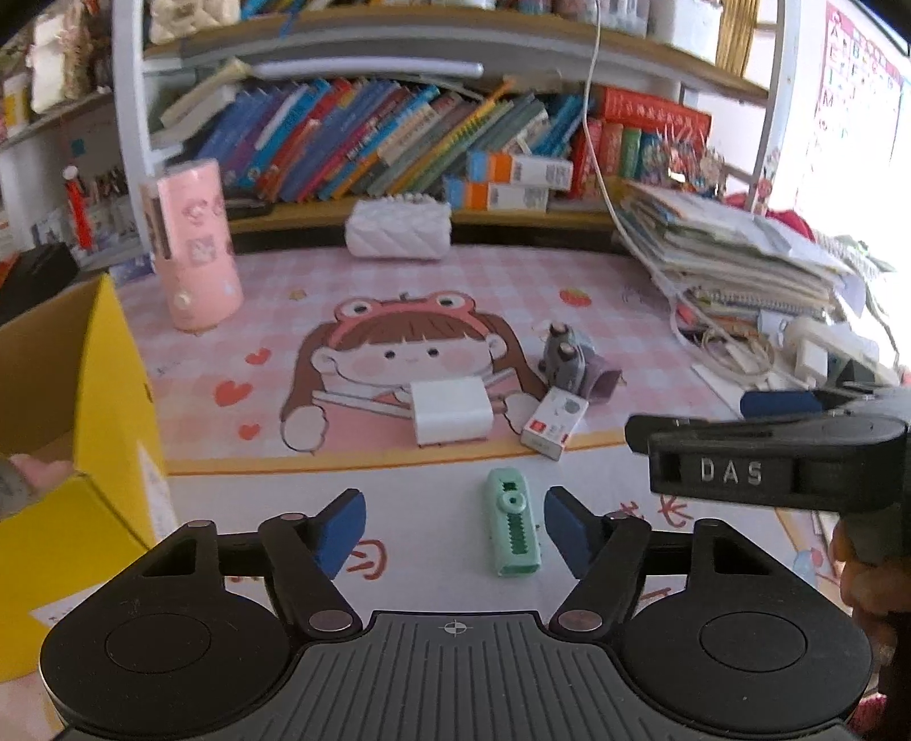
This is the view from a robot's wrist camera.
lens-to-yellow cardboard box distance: 14.5 cm
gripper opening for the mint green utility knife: 2.5 cm
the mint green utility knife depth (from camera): 22.2 cm
